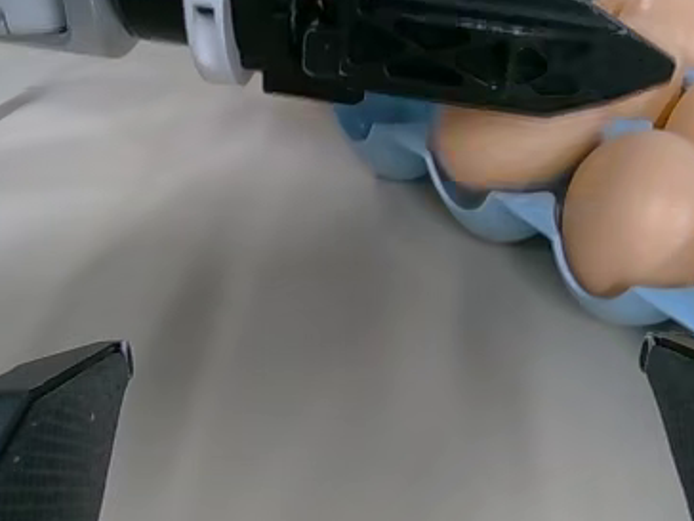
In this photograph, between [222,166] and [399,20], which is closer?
[399,20]

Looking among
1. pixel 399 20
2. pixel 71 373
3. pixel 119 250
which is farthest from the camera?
pixel 119 250

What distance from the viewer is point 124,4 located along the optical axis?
0.188m

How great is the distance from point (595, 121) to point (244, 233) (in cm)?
11.0

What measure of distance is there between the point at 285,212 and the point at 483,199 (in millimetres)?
68

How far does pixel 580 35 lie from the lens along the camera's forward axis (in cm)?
17.2

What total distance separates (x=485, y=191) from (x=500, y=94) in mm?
37

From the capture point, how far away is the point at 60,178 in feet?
0.833

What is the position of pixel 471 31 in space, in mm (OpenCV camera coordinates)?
(28, -51, 169)

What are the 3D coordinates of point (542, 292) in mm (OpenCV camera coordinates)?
(59, 10, 230)

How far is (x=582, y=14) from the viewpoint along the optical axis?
0.170 m

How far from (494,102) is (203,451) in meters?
0.112

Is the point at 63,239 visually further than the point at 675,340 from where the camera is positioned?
Yes

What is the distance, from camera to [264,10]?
18.0cm

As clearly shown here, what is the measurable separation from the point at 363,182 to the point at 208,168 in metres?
0.053

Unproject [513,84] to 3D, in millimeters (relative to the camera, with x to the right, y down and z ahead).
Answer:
(40, -42, 182)

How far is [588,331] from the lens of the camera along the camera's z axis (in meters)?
0.221

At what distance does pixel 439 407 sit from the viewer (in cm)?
19.8

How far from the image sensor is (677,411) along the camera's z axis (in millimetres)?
95

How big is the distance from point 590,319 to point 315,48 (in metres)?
0.114

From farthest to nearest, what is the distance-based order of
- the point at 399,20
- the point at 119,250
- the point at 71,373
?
the point at 119,250, the point at 399,20, the point at 71,373

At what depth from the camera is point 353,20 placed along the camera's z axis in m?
0.170

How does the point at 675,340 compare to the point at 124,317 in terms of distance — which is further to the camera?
the point at 124,317
